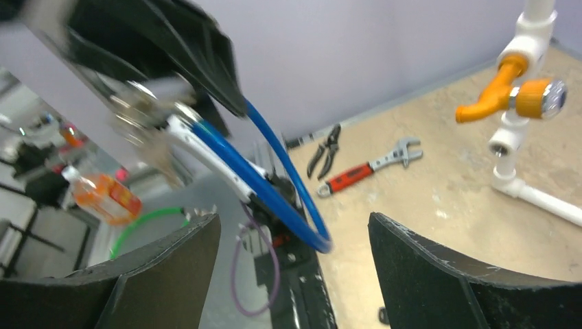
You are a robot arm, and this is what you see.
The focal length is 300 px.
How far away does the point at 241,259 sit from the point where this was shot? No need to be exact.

From the lens, the point at 241,259 is about 63 cm away.

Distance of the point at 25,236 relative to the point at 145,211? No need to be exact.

A string stretched from the point at 145,211 to the point at 25,236 would measure 205 cm.

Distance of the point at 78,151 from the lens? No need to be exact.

Looking through the camera, the point at 78,151 is about 128 cm away.

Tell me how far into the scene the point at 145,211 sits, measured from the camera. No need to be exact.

The photo places the point at 145,211 at a depth of 84 cm.

